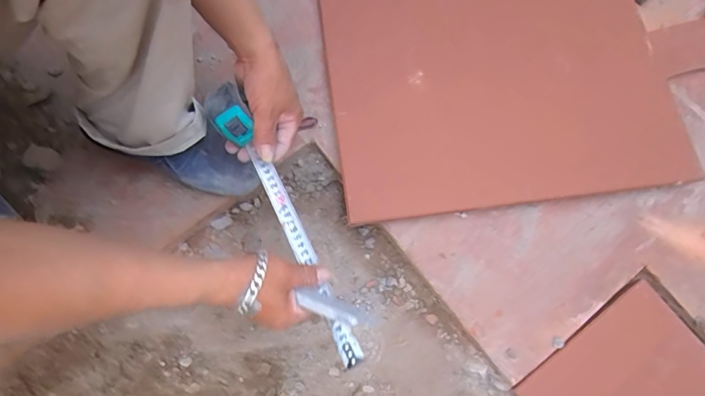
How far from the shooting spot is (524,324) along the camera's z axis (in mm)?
563

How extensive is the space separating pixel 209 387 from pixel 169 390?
52mm

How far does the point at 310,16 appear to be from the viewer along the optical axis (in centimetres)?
68.9

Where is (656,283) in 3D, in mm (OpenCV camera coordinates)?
(416, 117, 593)

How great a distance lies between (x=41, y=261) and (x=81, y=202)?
31.2cm

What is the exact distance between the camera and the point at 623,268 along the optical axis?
23.28 inches

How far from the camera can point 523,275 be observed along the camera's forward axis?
582mm

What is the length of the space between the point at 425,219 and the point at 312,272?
0.200m

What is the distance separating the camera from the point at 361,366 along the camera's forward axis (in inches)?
22.33

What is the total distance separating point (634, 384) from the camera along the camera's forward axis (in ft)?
1.892

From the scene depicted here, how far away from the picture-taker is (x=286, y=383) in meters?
0.556

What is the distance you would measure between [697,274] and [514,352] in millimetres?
291

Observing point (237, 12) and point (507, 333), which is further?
point (507, 333)

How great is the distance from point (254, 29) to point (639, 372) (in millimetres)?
649

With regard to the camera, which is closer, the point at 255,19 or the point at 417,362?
the point at 255,19

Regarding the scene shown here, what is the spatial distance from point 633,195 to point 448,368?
36.1cm

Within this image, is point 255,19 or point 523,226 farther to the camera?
point 523,226

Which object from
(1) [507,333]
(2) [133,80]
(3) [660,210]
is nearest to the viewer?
(2) [133,80]

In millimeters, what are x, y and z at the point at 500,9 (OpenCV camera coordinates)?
(246, -314, 723)

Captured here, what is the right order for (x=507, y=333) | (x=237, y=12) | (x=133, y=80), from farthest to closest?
(x=507, y=333)
(x=237, y=12)
(x=133, y=80)

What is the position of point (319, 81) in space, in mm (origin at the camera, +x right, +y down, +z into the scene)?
(-50, -177, 659)

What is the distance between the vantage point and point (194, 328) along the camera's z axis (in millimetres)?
571

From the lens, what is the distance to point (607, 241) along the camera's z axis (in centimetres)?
59.5
